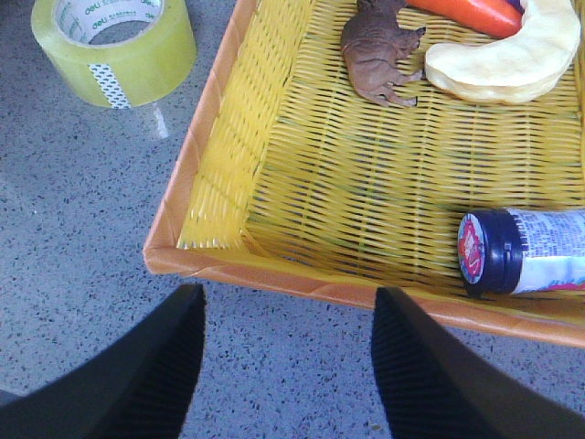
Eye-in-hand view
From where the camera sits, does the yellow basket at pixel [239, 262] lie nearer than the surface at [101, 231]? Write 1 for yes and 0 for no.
1
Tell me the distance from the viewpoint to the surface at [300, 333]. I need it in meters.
0.239 m
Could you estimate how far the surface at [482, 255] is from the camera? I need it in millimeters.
209 mm
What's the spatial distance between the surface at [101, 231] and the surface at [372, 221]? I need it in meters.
0.164 m
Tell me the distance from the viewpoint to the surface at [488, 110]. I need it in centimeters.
28.8 cm
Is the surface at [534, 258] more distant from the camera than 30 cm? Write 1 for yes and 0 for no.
0
